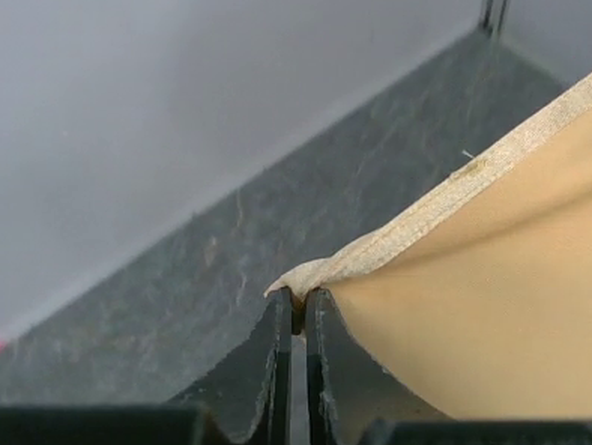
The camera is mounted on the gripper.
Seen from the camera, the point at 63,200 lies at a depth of 23 in.
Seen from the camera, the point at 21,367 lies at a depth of 25 in.
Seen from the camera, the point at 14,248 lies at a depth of 23 in.
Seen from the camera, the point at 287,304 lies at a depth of 5 in.
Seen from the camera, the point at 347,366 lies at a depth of 4 in.
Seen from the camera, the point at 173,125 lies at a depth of 24 in.
